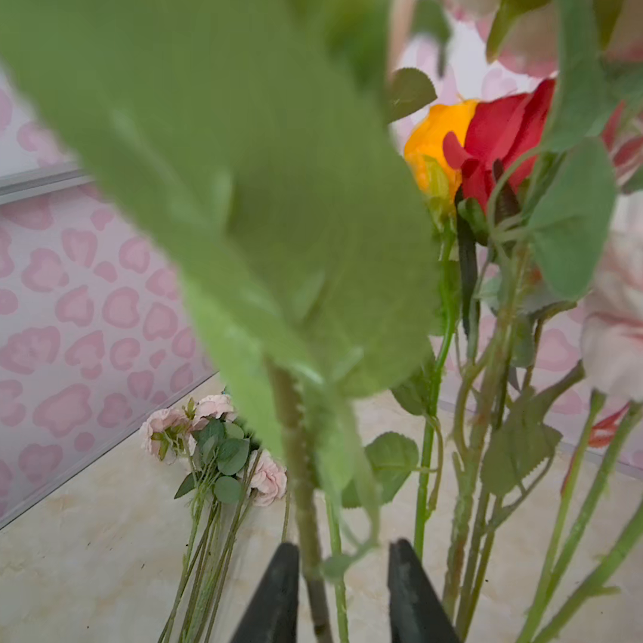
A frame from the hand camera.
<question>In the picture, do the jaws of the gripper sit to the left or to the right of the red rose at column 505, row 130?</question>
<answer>left</answer>
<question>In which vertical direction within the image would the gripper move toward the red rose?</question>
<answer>up</answer>
